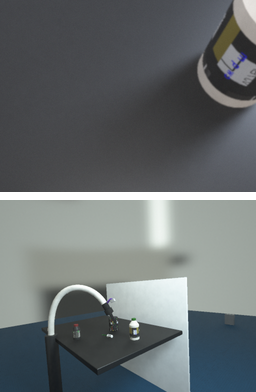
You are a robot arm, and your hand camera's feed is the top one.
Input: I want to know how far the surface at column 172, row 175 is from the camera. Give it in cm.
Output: Close to 24.2 cm.
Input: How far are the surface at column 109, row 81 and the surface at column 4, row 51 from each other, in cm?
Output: They're about 9.2 cm apart.
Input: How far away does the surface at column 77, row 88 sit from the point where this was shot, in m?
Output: Looks like 0.265 m.
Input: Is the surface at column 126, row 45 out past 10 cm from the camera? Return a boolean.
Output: True
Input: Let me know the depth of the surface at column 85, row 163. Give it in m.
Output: Depth: 0.240 m.
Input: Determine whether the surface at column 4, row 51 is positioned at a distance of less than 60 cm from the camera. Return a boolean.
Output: True
